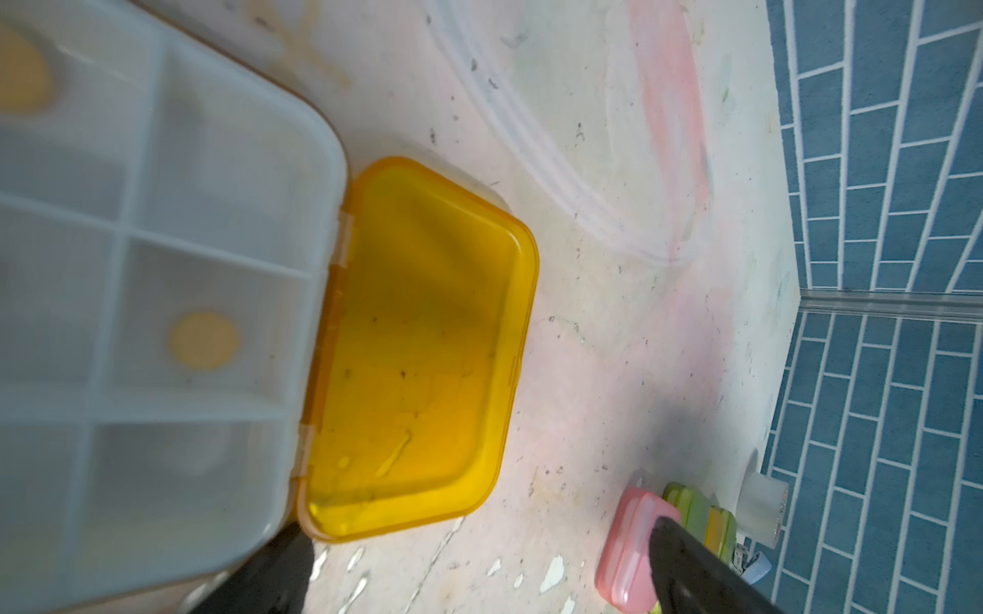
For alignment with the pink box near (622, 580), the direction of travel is right.
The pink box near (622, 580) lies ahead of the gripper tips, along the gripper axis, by 0.06 metres.
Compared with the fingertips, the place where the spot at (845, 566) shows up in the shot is lower.
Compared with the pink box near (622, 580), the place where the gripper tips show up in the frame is higher.
